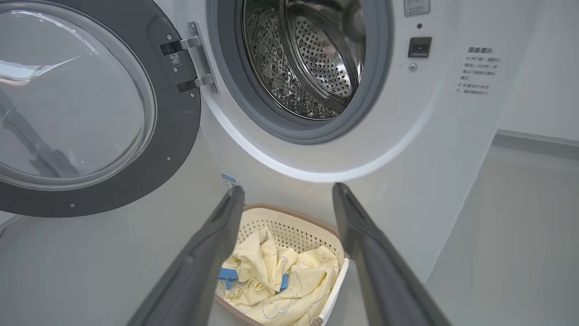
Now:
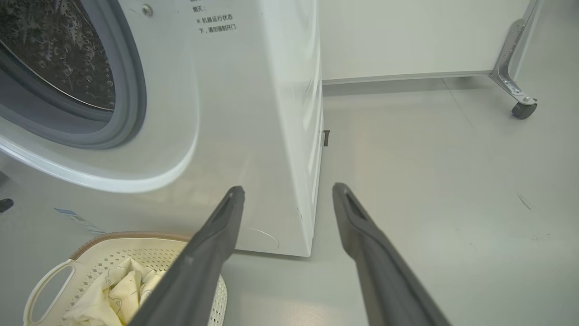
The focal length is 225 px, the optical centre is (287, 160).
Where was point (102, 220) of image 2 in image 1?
[250, 191]
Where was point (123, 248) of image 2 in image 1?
[266, 218]
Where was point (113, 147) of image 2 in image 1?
[304, 143]
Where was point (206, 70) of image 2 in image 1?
[440, 113]
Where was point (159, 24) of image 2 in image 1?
[416, 77]
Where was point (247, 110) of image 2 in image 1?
[455, 146]
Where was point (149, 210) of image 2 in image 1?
[299, 196]
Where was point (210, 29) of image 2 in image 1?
[465, 91]
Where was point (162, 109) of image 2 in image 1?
[370, 128]
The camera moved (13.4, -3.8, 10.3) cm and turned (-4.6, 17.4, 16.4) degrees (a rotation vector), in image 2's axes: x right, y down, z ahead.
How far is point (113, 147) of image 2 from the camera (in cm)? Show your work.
Same point in image 1: (304, 143)
Lens distortion: small
Corrected for the turn = (304, 143) rotated by (4.6, -17.4, -16.4) degrees = (227, 130)
Disparity in x = 227 − 113 = 114 px
Pixels from centre = 227 − 287 = -60 px
Depth = (focal length × move right − pixels from centre × move ahead) ÷ disparity = (225 × 13.4 − (-60) × 10.3) ÷ 114 = (3015 − (-618)) ÷ 114 = 3633 ÷ 114 = 31.9 cm
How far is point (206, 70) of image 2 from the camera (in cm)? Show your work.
Same point in image 1: (440, 113)
Lens distortion: small
Corrected for the turn = (440, 113) rotated by (4.6, -17.4, -16.4) degrees = (339, 73)
Disparity in x = 339 − 206 = 133 px
Pixels from centre = 339 − 287 = 52 px
Depth = (focal length × move right − pixels from centre × move ahead) ÷ disparity = (225 × 13.4 − 52 × 10.3) ÷ 133 = (3015 − 535.6) ÷ 133 = 2479.4 ÷ 133 = 18.6 cm
